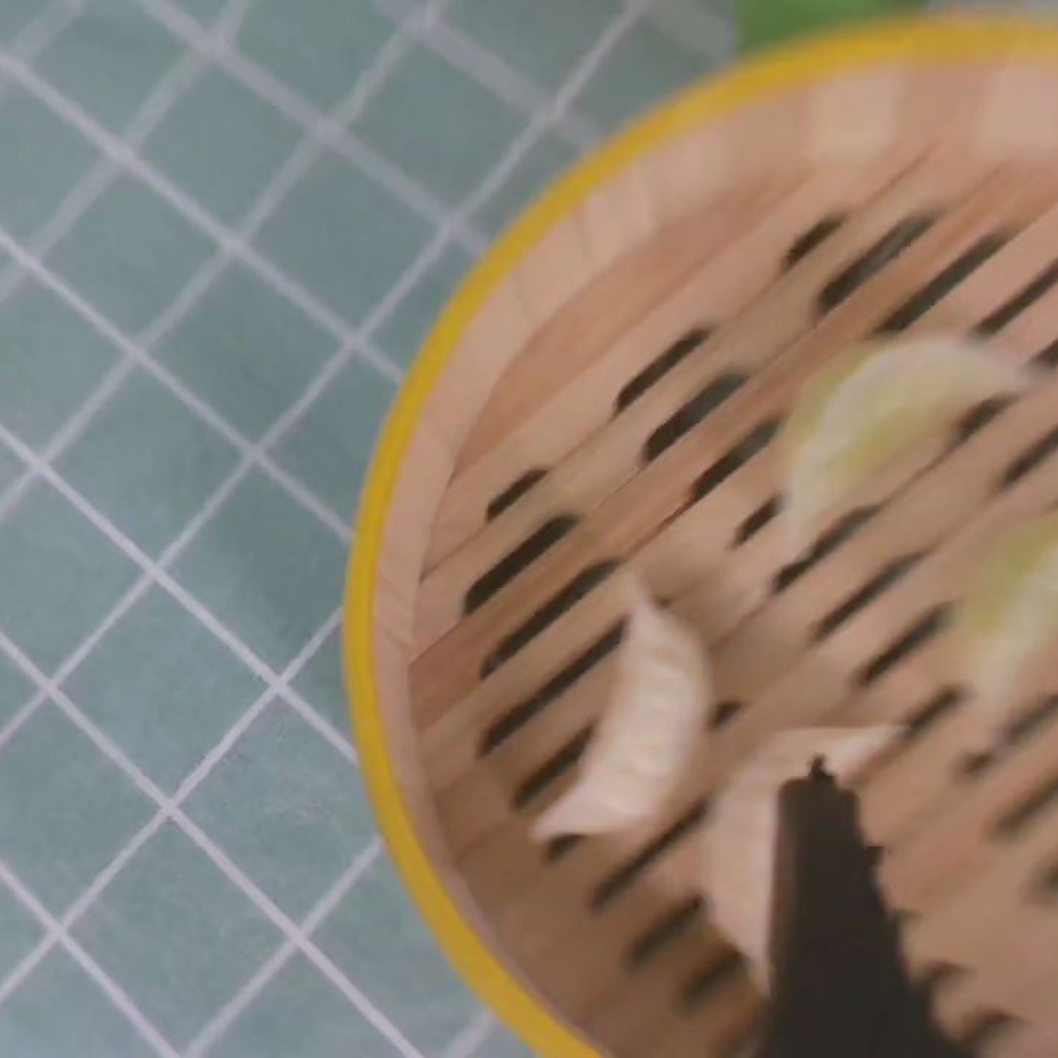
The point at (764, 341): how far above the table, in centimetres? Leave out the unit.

4

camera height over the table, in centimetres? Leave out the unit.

31

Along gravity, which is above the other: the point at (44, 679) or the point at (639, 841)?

point at (639, 841)

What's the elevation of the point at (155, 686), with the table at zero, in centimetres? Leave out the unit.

0

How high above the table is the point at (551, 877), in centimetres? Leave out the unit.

4

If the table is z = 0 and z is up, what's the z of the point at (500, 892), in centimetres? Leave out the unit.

4

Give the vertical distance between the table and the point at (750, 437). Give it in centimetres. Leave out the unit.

4

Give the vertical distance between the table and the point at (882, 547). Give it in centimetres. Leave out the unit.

4

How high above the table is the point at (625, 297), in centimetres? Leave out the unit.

4

